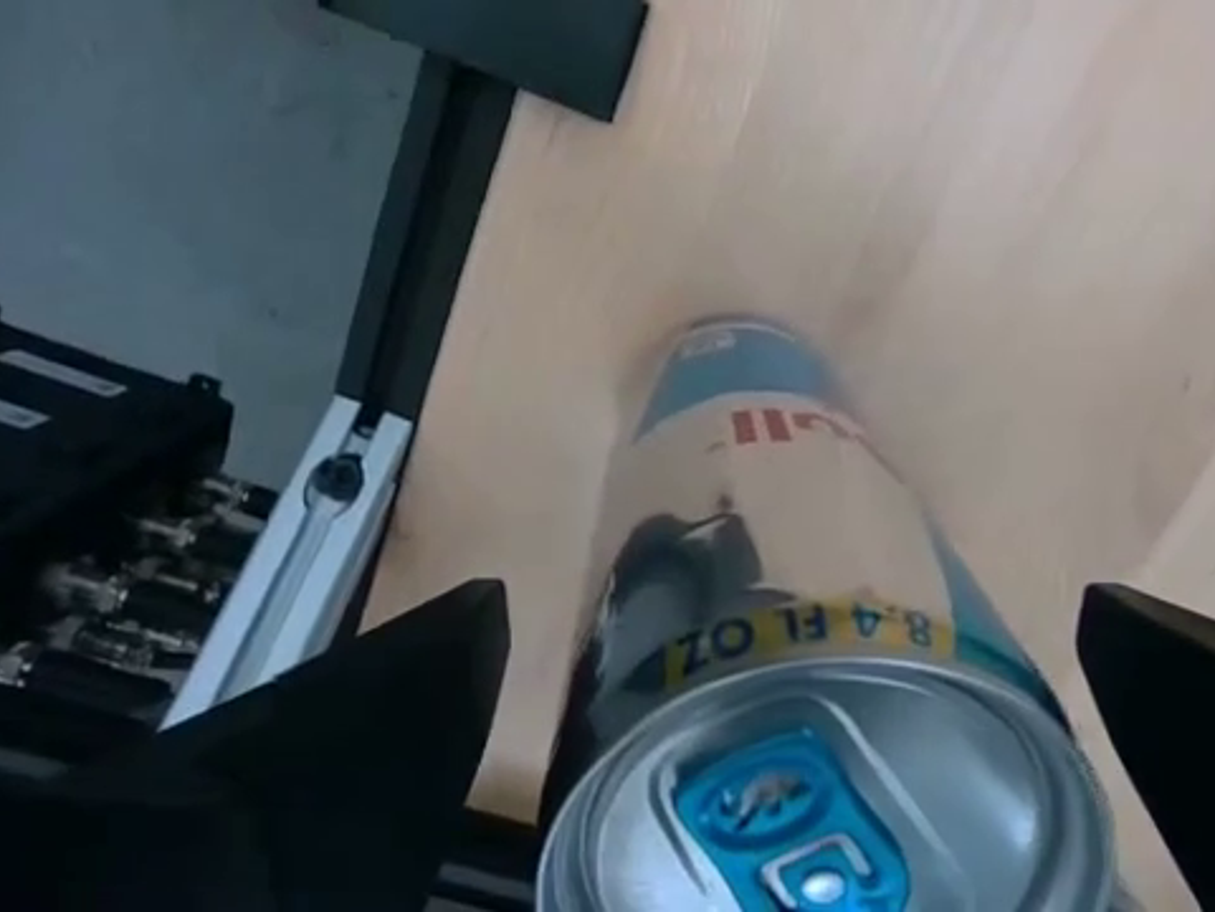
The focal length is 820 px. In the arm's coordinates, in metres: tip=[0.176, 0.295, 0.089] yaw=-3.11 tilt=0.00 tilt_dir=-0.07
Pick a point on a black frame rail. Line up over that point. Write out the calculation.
Black frame rail: at (411, 302)
Where the gripper would land: (795, 601)
Gap right in the image ≈ -0.078 m
Gap up in the image ≈ 0.024 m
Image right, in the arm's axes = (cos(yaw), sin(yaw)) = (cos(-3.11), sin(-3.11)) = (-1.000, -0.032)
Image up, in the arm's axes = (-sin(yaw), cos(yaw)) = (0.032, -1.000)
Move = gap right × image right + gap up × image up = -0.078 × (-1.000, -0.032) + 0.024 × (0.032, -1.000) = (0.079, -0.022) m
Goal = tip + move = (0.176, 0.295) + (0.079, -0.022) = (0.255, 0.273) m
Distance to move = √(0.079² + (-0.022)²) = 0.082 m
Lined up already (within 0.02 m)? 0.082 ≥ 0.02, so no
